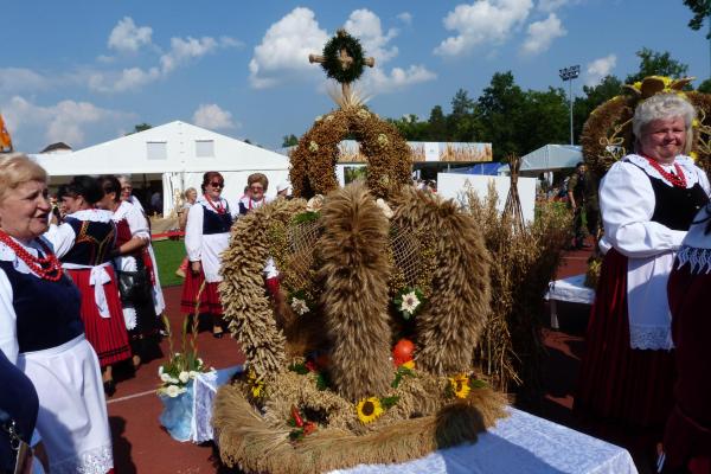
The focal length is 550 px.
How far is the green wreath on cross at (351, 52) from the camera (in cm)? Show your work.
Opposite edges: (344, 30), (344, 83)
Physical span ≈ 33.8 cm
Apparent span = 83 - 30 = 53 px
Depth = focal length * physical span / apparent span = 550 * 33.8 / 53 = 350.8 cm
